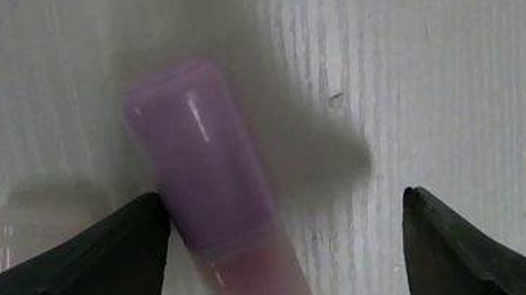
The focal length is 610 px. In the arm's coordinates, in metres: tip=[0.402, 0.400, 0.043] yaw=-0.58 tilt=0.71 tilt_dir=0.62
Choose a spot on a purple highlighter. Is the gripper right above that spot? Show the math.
Purple highlighter: at (249, 268)
Going straight down, the gripper lands at: (278, 195)
Error right in the picture: about -0.010 m
Error up in the picture: about -0.016 m
Picture right, in the arm's axes = (cos(yaw), sin(yaw)) = (cos(-0.58), sin(-0.58)) = (0.836, -0.548)
Picture up, in the arm's axes = (-sin(yaw), cos(yaw)) = (0.548, 0.836)
Move = error right * picture right + error up * picture up = -0.010 * (0.836, -0.548) + (-0.016) * (0.548, 0.836) = (-0.017, -0.008) m
New position = tip + move = (0.402, 0.400) + (-0.017, -0.008) = (0.385, 0.392) m
Length of the move = sqrt((-0.017)^2 + (-0.008)^2) = 0.019 m
Lined up (within 0.02 m)? 0.019 < 0.02, so yes
